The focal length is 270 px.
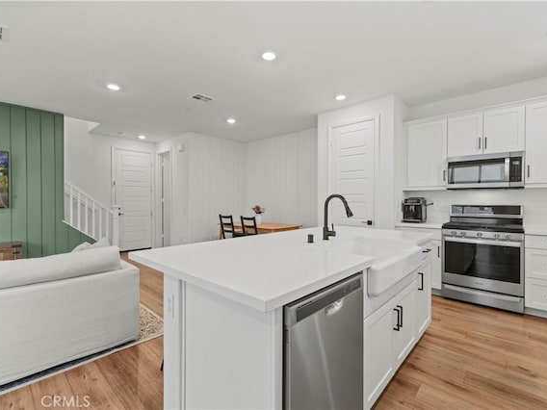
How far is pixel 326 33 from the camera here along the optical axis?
235 cm

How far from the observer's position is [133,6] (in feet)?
6.74

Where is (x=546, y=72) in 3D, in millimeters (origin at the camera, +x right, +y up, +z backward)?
(3112, 1509, -3028)

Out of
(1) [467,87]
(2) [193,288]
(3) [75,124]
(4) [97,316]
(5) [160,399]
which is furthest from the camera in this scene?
(3) [75,124]

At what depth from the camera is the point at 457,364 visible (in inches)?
79.9

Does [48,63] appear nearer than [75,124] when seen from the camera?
Yes

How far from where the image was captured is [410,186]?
3.91 metres

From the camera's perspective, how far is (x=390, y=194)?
369 cm

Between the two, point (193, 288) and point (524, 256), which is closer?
point (193, 288)

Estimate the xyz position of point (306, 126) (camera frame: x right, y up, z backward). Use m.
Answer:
(0.66, 1.54, -5.32)

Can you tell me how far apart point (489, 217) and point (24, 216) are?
6.76 m

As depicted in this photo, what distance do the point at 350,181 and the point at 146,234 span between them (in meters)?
5.20

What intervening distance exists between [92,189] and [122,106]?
274cm

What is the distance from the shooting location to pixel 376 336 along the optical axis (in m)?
1.46

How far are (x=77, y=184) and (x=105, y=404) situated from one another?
5.53 m

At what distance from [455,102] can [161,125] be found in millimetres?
4998

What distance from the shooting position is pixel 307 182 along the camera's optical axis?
5556mm

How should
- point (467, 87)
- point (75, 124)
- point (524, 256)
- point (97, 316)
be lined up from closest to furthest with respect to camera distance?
point (97, 316) → point (524, 256) → point (467, 87) → point (75, 124)

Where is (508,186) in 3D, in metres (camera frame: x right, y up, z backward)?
(2.73, 0.22, -3.09)

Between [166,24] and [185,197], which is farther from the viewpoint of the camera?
[185,197]

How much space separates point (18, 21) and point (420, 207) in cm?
461

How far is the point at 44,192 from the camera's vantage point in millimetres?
4596

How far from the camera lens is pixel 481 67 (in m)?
2.93
